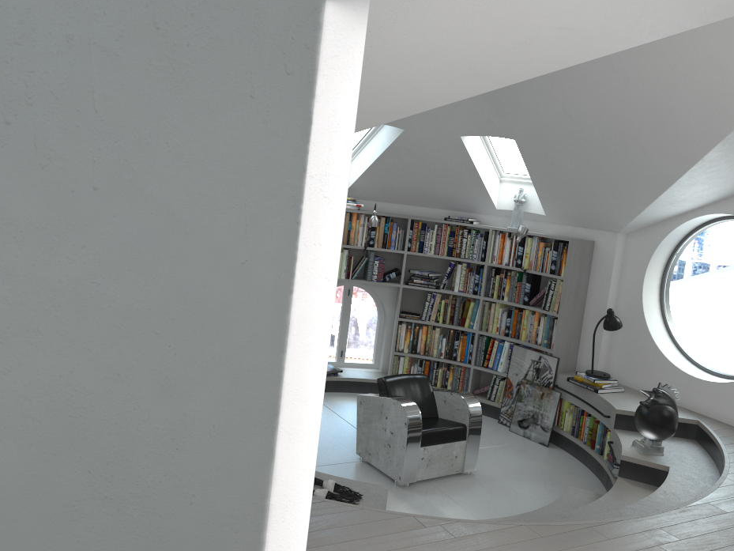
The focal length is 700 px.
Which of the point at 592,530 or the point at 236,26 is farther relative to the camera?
the point at 592,530

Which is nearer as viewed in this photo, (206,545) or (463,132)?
(206,545)

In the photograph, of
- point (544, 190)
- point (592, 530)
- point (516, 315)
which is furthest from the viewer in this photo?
point (516, 315)

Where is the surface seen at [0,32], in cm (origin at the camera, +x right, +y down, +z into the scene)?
(-94, -62, 178)

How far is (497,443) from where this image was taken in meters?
6.89

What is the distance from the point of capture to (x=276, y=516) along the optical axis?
2.43 metres

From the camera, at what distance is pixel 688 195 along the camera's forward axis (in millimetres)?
5865

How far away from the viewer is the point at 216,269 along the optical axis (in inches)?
85.7

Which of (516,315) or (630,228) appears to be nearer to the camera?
(630,228)

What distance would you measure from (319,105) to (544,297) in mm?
5403

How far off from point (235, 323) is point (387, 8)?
1.52m

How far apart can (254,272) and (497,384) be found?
579cm

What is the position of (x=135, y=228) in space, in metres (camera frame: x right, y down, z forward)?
(-0.67, -0.14, 2.03)

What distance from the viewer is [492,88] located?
12.1ft

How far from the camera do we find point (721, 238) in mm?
33771

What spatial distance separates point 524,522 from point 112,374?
2.84 metres

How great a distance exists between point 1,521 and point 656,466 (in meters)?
4.68

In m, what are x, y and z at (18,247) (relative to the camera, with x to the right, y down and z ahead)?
(-0.94, -0.08, 1.89)

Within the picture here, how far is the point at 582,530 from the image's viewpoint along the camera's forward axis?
3678mm

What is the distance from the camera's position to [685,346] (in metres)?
22.0

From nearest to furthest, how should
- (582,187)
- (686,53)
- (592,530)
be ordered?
1. (592,530)
2. (686,53)
3. (582,187)

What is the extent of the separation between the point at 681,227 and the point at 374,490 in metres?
4.02

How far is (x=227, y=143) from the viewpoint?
213 cm
